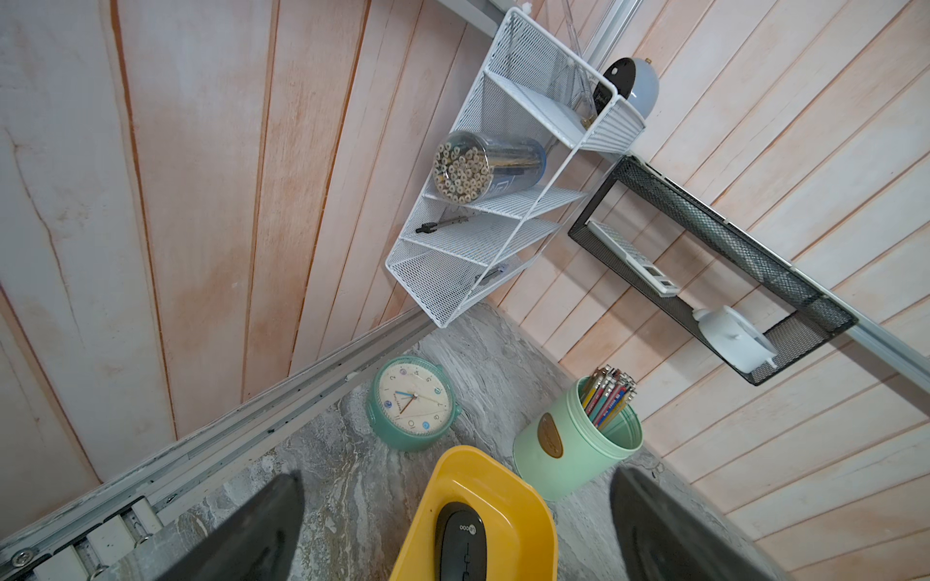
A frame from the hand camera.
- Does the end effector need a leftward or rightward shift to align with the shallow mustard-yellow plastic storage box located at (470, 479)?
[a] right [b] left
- [a]
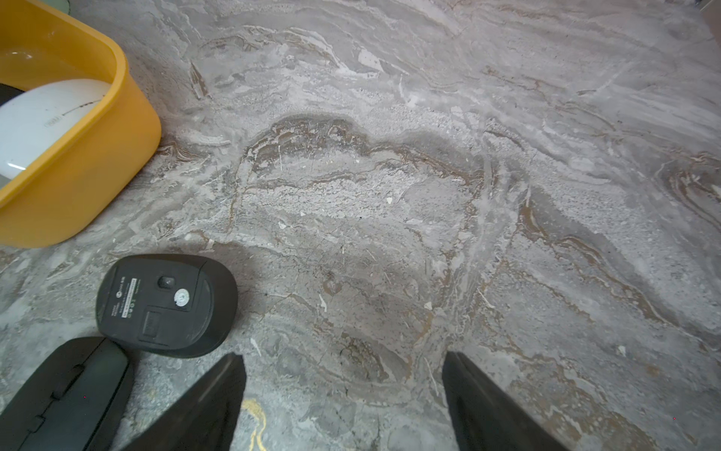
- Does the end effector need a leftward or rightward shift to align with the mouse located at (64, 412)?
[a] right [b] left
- [b]
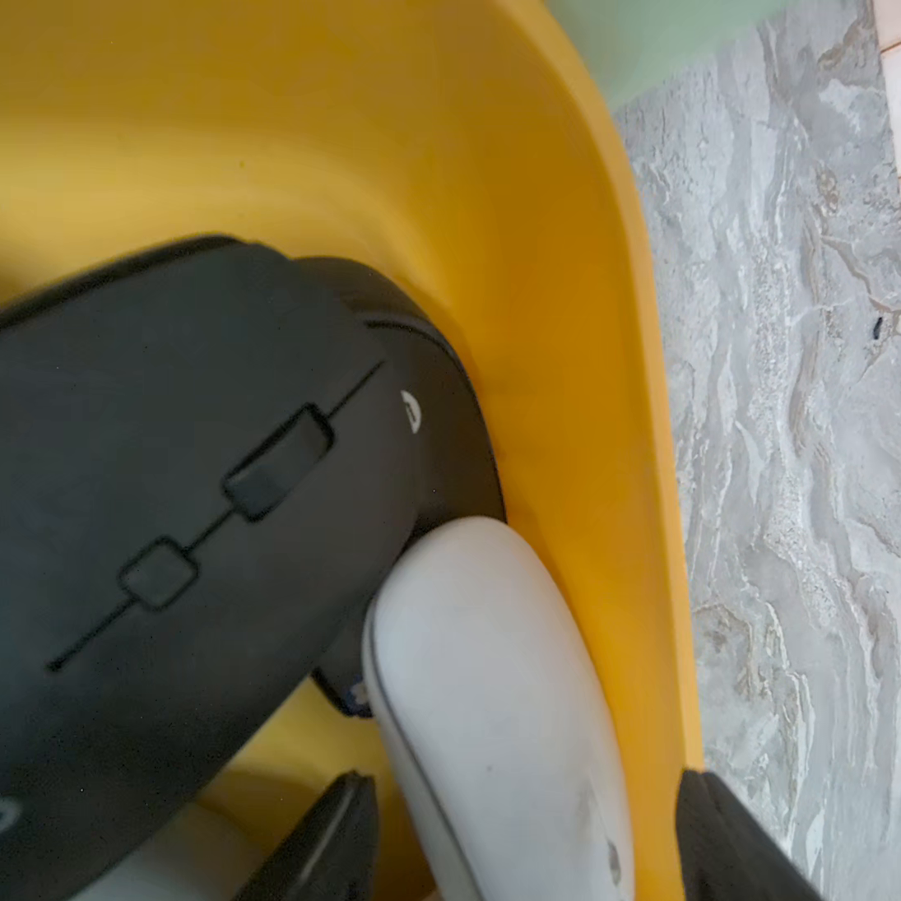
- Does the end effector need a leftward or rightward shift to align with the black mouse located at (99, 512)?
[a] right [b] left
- [b]
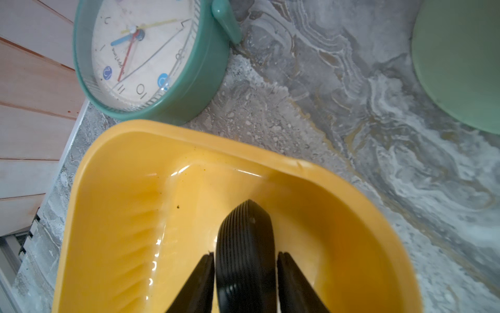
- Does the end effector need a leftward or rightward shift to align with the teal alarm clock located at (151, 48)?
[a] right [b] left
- [b]
